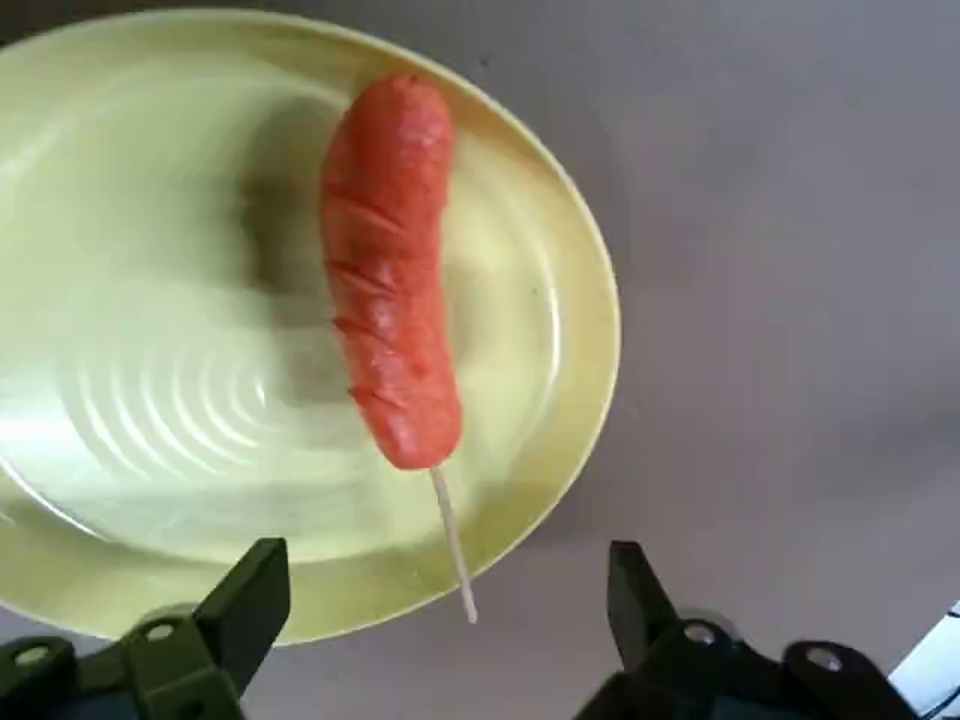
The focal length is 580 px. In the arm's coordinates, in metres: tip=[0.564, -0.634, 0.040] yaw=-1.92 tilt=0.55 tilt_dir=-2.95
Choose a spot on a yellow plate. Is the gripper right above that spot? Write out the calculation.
Yellow plate: pixel (90, 593)
Spot straight below the gripper: (432, 494)
Gap right in the picture: about -0.102 m
Gap up in the picture: about -0.020 m
Picture right, in the arm's axes = (cos(yaw), sin(yaw)) = (cos(-1.92), sin(-1.92)) = (-0.342, -0.940)
Picture up, in the arm's axes = (-sin(yaw), cos(yaw)) = (0.940, -0.342)
Move = gap right * picture right + gap up * picture up = -0.102 * (-0.342, -0.940) + (-0.020) * (0.940, -0.342) = (0.016, 0.103) m
New position = tip + move = (0.564, -0.634) + (0.016, 0.103) = (0.580, -0.531) m
Distance to move = sqrt(0.016^2 + 0.103^2) = 0.104 m
Lined up (within 0.02 m)? 0.104 >= 0.02, so no
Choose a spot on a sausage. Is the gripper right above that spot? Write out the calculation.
Sausage: pixel (393, 270)
Spot straight below the gripper: (432, 494)
Gap right in the picture: about -0.006 m
Gap up in the picture: about 0.078 m
Picture right, in the arm's axes = (cos(yaw), sin(yaw)) = (cos(-1.92), sin(-1.92)) = (-0.342, -0.940)
Picture up, in the arm's axes = (-sin(yaw), cos(yaw)) = (0.940, -0.342)
Move = gap right * picture right + gap up * picture up = -0.006 * (-0.342, -0.940) + 0.078 * (0.940, -0.342) = (0.075, -0.021) m
New position = tip + move = (0.564, -0.634) + (0.075, -0.021) = (0.639, -0.655) m
Distance to move = sqrt(0.075^2 + (-0.021)^2) = 0.078 m
Lined up (within 0.02 m)? 0.078 >= 0.02, so no
